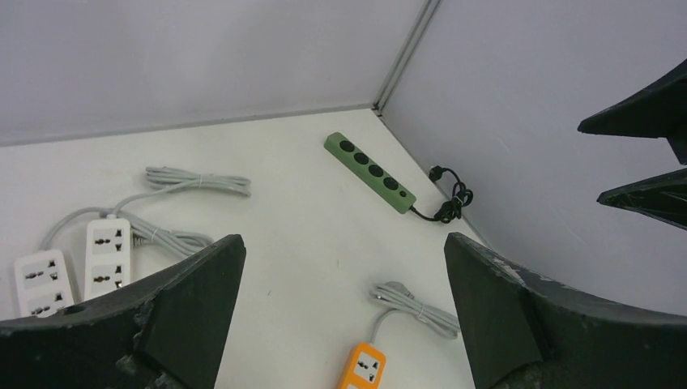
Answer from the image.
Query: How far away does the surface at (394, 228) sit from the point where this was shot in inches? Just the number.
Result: 29.1
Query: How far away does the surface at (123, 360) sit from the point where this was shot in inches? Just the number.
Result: 2.7
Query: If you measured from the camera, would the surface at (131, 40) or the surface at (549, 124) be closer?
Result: surface at (131, 40)
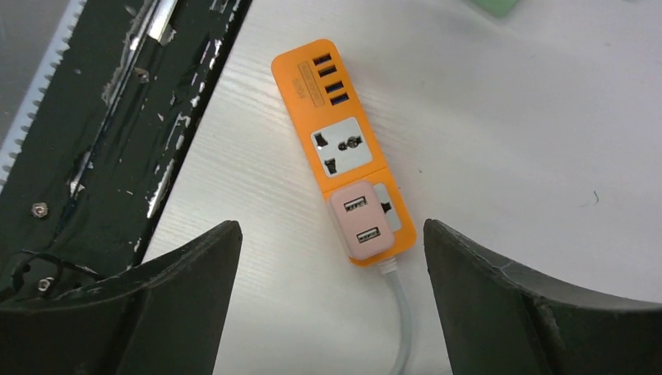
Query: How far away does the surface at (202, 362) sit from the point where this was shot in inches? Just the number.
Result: 4.3
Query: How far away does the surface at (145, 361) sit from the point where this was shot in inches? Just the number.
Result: 3.0
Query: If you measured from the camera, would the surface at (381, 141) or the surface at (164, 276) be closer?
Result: surface at (164, 276)
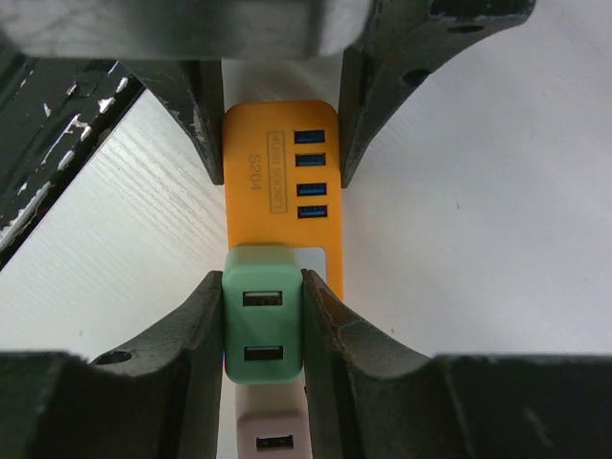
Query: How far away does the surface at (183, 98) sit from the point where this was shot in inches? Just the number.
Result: 5.1
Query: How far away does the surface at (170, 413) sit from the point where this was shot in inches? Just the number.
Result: 2.2
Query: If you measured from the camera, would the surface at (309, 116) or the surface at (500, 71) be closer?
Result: surface at (309, 116)
